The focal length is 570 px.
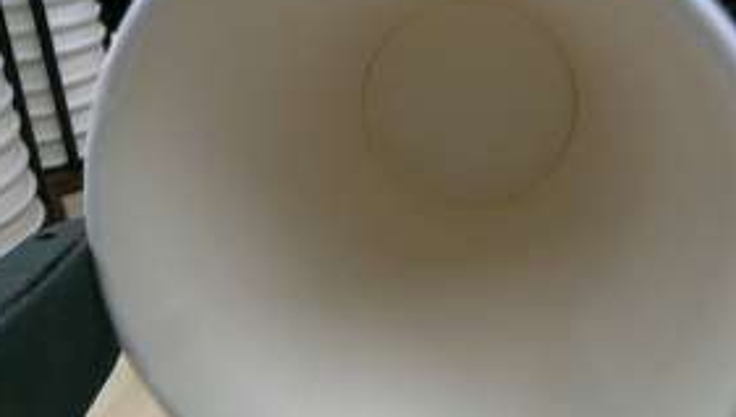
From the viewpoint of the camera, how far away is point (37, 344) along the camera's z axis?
2.54 inches

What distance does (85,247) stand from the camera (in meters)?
0.07

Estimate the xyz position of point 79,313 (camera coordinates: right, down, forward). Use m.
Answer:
(-0.038, 0.014, 0.072)

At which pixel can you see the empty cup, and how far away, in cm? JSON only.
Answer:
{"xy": [457, 205], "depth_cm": 12.6}

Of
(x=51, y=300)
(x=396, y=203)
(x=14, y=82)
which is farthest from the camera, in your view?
(x=14, y=82)

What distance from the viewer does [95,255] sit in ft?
0.24

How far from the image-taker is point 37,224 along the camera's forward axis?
257mm

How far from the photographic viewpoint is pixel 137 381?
20.7 centimetres

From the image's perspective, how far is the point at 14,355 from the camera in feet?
0.20

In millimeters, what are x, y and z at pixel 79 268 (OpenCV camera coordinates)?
(-38, 8, 72)

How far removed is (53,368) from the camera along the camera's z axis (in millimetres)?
68

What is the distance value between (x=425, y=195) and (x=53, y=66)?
24.1 centimetres

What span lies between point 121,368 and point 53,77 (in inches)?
6.36

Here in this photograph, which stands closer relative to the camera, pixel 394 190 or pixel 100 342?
pixel 100 342

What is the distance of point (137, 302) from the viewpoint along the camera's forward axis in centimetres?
7.6

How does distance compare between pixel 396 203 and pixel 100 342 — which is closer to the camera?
pixel 100 342
